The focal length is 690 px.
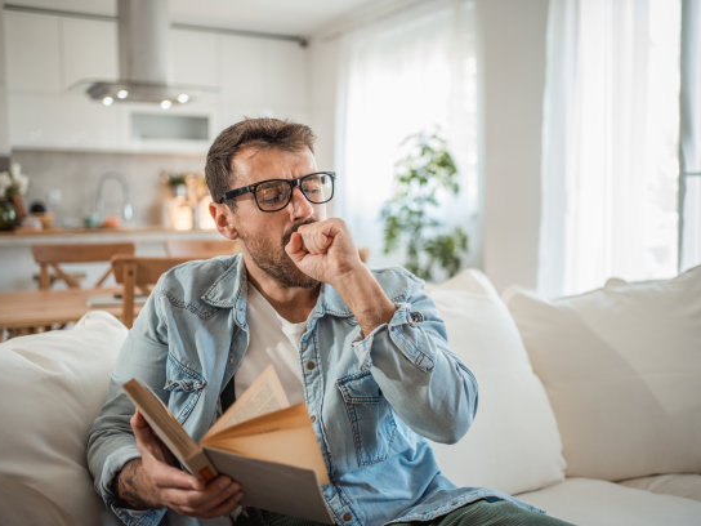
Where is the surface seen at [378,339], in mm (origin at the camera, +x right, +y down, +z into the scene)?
(45, 125, 1128)

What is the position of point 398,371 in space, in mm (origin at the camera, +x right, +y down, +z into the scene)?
(79, 177, 1122)

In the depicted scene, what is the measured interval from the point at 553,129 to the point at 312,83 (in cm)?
358

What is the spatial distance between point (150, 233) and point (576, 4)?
3.45 m

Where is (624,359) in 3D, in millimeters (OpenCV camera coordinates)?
(724, 254, 1819)

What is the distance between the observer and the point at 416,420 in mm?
1157

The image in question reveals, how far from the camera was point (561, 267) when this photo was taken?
12.3 feet

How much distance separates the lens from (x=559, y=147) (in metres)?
3.73

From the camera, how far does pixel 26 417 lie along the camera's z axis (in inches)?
45.5

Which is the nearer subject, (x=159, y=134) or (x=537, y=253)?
(x=537, y=253)

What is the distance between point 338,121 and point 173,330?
16.9ft

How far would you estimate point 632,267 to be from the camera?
3.31m

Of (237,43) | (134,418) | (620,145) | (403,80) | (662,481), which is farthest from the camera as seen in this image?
(237,43)

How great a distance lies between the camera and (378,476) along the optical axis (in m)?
1.27

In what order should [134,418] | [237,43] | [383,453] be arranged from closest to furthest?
[134,418]
[383,453]
[237,43]

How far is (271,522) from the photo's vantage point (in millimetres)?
1252

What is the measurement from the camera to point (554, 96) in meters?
3.73

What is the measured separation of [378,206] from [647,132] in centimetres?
289

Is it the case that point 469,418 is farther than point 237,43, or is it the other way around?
point 237,43

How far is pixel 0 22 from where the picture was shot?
536 cm

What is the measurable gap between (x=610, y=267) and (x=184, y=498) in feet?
9.46

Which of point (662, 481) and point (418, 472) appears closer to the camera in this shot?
point (418, 472)

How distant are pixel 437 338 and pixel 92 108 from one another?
528 centimetres
